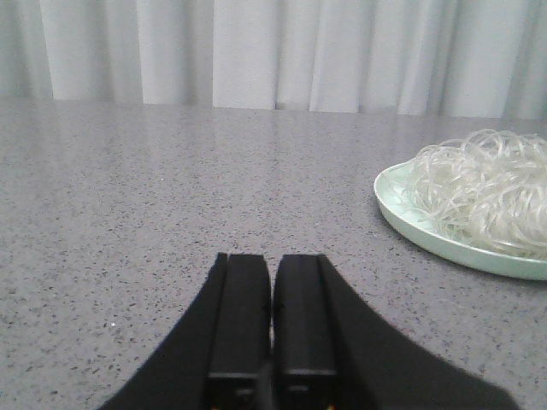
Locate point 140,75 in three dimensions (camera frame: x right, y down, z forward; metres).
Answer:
(-0.226, -0.187, 0.714)

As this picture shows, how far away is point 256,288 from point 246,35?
63.3 cm

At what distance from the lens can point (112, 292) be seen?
24.8 cm

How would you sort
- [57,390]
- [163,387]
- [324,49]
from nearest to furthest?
1. [163,387]
2. [57,390]
3. [324,49]

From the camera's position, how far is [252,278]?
0.102m

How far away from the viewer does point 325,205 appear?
36.8 centimetres

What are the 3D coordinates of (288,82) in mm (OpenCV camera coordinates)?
(24, -177, 715)

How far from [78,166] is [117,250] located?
0.191m

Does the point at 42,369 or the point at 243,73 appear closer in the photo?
the point at 42,369

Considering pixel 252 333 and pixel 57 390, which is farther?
pixel 57 390

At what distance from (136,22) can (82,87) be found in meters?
0.150

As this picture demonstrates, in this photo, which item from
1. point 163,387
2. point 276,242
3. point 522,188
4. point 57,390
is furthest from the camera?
point 276,242

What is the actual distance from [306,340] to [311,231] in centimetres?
24.0

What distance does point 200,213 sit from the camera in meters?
0.346

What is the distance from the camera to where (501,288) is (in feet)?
0.856

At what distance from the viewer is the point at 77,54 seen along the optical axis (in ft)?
2.304

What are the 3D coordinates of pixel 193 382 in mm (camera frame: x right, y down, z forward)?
(-12, 30, 65)

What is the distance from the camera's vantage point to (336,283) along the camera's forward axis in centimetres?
9.7

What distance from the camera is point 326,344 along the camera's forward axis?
3.24 inches

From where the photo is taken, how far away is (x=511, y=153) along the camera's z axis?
30.3cm

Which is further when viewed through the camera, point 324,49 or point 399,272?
point 324,49

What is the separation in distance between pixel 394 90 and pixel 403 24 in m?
0.102

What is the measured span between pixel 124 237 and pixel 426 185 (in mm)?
234
